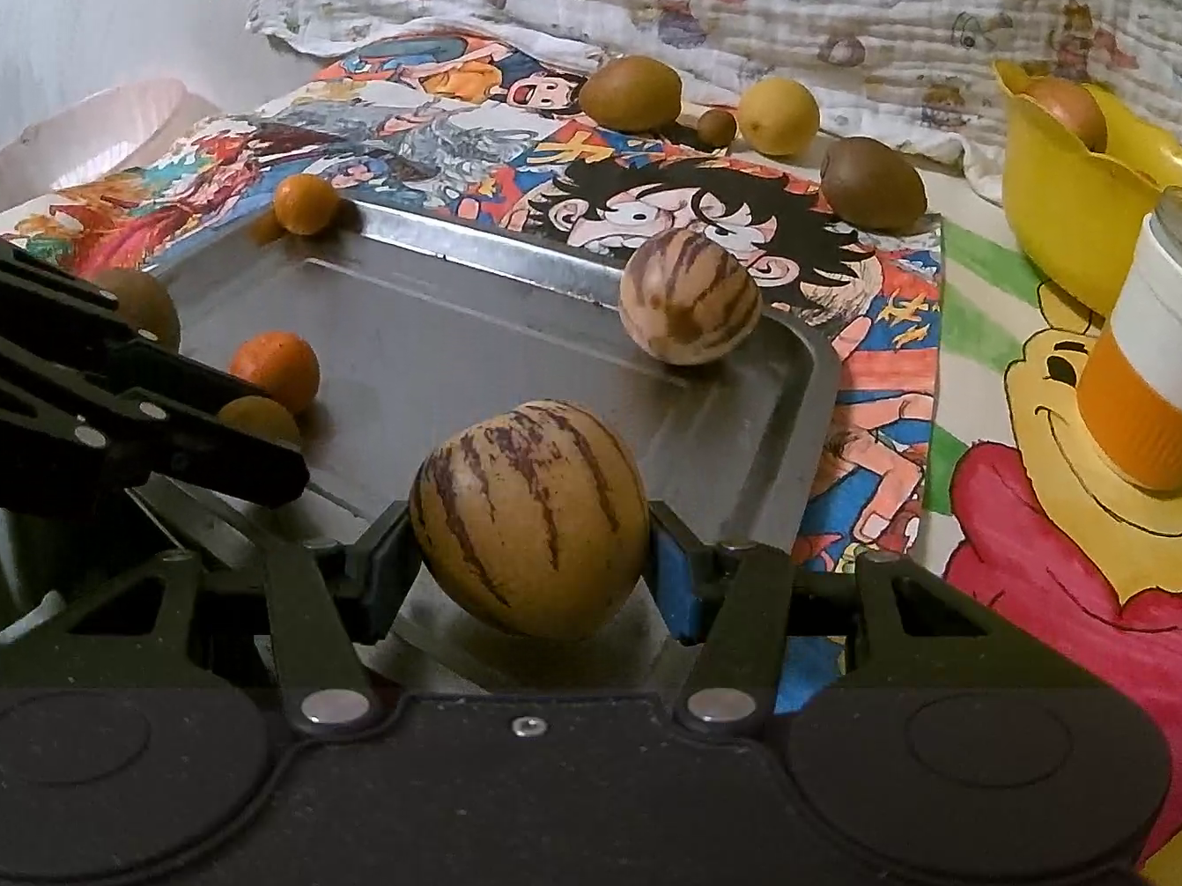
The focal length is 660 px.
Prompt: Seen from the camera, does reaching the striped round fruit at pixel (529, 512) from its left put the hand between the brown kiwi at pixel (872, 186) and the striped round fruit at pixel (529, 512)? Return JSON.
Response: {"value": "no"}

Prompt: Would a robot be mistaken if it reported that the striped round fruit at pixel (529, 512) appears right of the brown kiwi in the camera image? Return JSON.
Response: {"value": "yes"}

